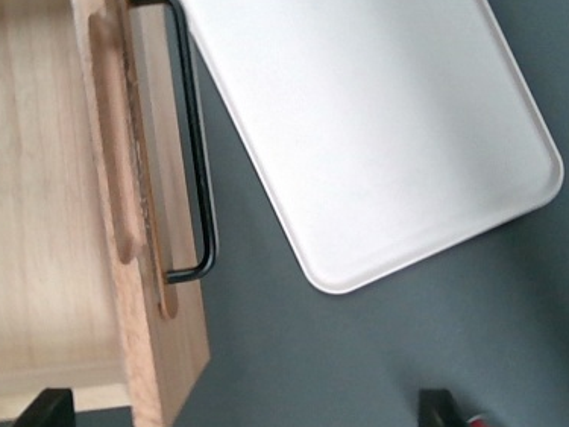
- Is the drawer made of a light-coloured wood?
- Yes, it is made of light-coloured wood.
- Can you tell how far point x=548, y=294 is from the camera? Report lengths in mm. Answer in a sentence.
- Its depth is about 582mm.
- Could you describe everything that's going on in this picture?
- A pale wooden drawer with a black metal handle stands open on the left, and a white tray with rounded corners lies on a dark blue-grey surface. Two dark gripper tips show at the bottom edge, with a small bit of something red beside the right one. The tray and the visible part of the drawer both look empty.
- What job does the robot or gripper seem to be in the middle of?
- It's not certain, but it may be moving something between the tray and the drawer, or opening or closing the drawer.
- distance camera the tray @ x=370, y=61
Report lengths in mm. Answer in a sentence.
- The camera is 580mm from the tray @ x=370, y=61.
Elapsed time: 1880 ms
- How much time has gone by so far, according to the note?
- 1880 ms
